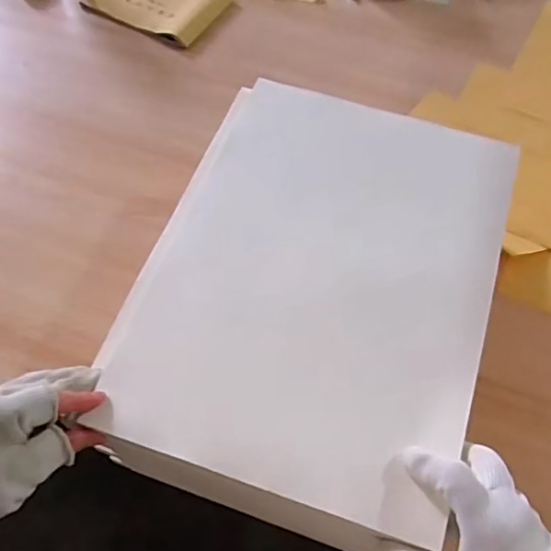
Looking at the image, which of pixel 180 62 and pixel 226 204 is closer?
pixel 226 204

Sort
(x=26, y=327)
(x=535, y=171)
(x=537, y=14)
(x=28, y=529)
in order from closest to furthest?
(x=26, y=327), (x=535, y=171), (x=537, y=14), (x=28, y=529)

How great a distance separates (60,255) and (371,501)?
1.480ft

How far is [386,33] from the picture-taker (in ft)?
2.801

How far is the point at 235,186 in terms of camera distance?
0.499 m

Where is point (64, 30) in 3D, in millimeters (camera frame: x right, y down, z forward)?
(-307, -355, 841)

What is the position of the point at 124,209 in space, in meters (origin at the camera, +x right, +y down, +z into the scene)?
(-0.185, -0.080, 0.692)

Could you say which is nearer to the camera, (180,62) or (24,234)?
(24,234)

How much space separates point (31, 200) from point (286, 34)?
0.433m

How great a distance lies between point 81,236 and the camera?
2.177 feet

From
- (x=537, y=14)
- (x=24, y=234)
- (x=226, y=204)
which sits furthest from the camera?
(x=537, y=14)

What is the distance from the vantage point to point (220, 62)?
80.0 cm

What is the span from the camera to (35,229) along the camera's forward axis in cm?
66.2

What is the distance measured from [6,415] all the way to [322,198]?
302mm

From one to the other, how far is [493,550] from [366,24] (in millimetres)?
760

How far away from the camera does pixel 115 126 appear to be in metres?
0.755

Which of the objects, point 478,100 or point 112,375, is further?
point 478,100

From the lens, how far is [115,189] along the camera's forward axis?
0.707 metres

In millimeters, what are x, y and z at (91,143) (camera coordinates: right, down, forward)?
(-238, -171, 738)

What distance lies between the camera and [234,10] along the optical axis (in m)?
0.867

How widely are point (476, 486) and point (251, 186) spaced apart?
11.88 inches

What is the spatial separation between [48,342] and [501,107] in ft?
2.171

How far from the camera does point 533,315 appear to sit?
2.018 feet
